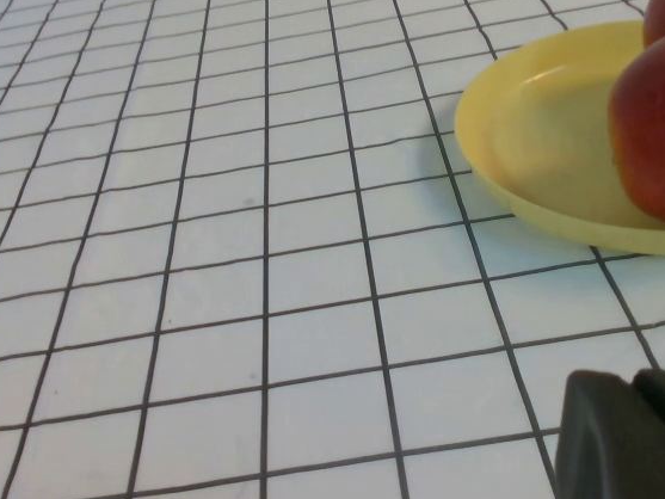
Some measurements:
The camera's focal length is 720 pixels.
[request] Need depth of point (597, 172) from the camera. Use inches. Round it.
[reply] 14 inches
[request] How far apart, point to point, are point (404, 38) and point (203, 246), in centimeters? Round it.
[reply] 23 centimeters
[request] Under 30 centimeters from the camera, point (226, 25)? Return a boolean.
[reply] false
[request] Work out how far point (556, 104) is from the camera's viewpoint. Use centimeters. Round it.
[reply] 40 centimeters
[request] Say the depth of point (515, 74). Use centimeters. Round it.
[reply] 41 centimeters
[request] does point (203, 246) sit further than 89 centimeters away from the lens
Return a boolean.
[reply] false
